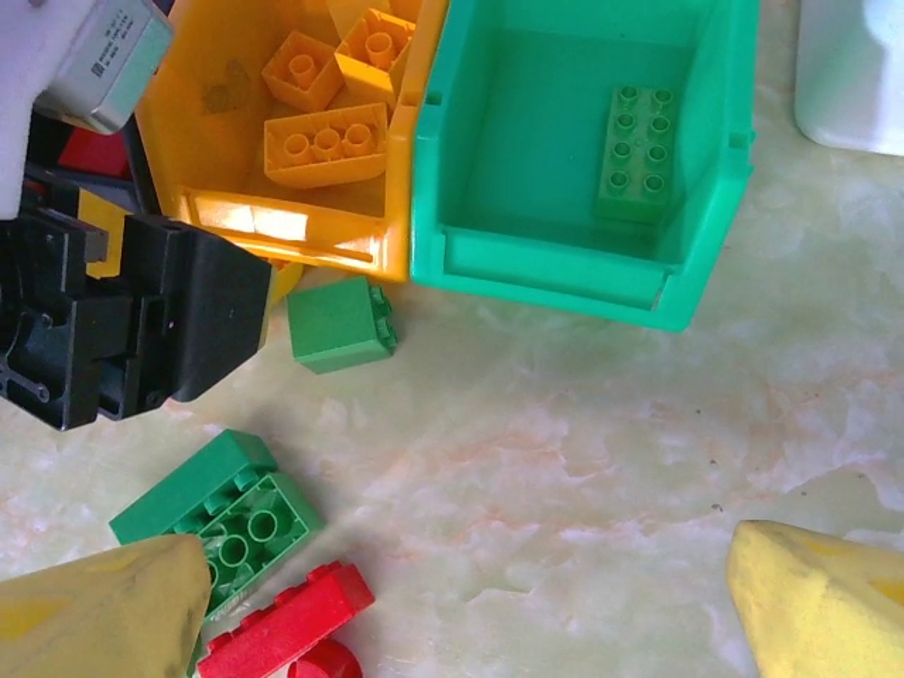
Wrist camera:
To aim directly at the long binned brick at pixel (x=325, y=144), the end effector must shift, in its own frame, up.
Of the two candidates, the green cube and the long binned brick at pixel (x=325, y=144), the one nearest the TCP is the green cube.
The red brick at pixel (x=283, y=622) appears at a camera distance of 21 centimetres.
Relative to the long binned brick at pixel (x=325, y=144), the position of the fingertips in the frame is lower.
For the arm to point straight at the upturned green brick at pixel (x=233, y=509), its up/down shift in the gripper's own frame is 9 centimetres down.
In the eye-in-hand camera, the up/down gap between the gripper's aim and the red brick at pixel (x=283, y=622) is 12 centimetres down.
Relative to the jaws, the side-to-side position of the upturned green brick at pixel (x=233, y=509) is 10 centimetres left.
